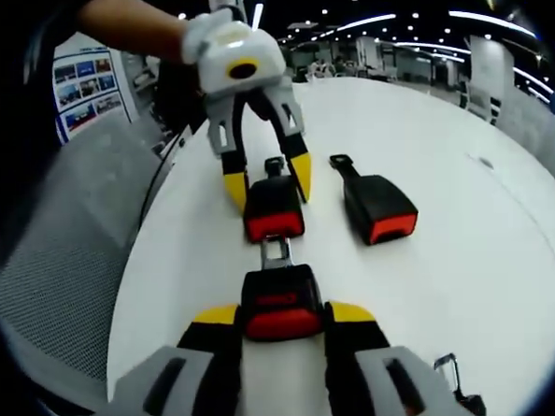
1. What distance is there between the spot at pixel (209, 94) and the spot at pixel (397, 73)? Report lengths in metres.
roughly 6.168 m
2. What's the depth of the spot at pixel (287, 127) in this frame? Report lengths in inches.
roughly 7.2 in
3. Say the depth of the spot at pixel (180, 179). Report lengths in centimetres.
roughly 30.9 cm
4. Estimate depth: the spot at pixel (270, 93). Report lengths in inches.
roughly 6.8 in
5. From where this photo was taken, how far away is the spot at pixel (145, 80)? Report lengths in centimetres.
roughly 150.5 cm
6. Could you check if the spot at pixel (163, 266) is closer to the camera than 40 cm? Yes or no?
yes
